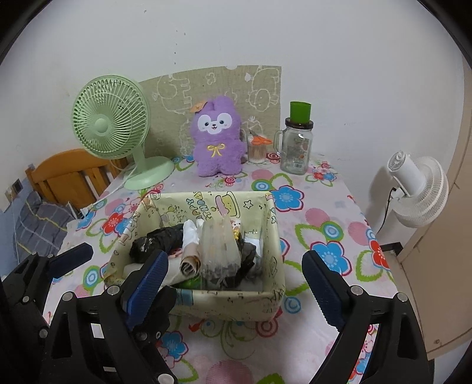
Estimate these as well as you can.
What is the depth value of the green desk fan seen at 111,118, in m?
around 0.291 m
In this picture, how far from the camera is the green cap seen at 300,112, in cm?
around 36.8 cm
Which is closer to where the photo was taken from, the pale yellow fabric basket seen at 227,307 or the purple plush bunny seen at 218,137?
the pale yellow fabric basket
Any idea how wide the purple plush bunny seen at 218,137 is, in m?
around 0.122 m
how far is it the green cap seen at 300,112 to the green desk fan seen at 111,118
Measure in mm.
around 426 mm
